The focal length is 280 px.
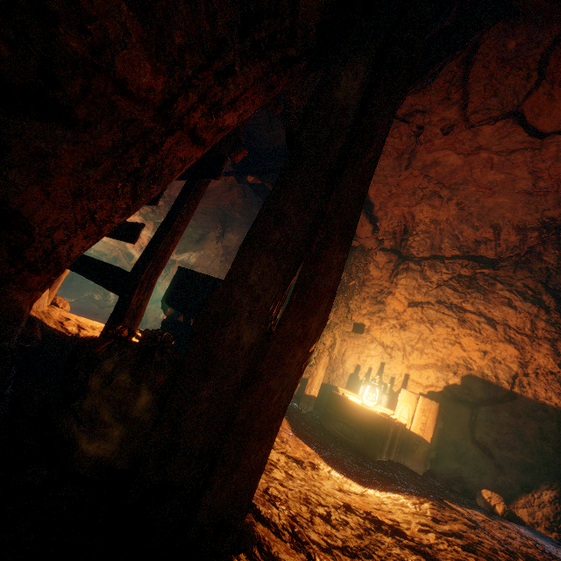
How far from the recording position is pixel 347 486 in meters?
2.79

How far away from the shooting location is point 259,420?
1.26 meters

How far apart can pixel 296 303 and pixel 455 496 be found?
4506mm

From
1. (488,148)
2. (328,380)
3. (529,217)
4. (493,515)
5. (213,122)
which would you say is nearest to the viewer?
(213,122)

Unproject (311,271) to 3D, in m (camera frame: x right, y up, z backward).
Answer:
(0.16, 0.05, -1.41)

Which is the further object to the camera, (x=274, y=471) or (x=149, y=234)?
(x=149, y=234)

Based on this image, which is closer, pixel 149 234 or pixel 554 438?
pixel 554 438

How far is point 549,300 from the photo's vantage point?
4.61 m

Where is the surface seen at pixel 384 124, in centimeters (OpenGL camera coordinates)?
(61, 92, -166)

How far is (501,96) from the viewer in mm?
3223

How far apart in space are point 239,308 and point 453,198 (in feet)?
17.2

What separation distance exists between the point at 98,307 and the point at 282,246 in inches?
526

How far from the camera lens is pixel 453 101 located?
11.5 ft

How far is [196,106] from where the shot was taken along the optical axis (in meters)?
1.59

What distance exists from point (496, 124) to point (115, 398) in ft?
15.8

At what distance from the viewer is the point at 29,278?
131 centimetres

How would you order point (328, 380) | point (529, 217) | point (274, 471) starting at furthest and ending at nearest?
point (328, 380), point (529, 217), point (274, 471)

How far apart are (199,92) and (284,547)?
2.46m

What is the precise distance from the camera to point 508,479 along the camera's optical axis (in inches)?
156

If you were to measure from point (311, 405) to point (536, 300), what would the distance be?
4367 millimetres

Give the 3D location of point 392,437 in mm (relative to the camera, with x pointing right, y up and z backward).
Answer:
(1689, -2377, -4238)

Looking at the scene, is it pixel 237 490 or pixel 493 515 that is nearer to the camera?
pixel 237 490

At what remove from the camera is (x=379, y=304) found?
608cm
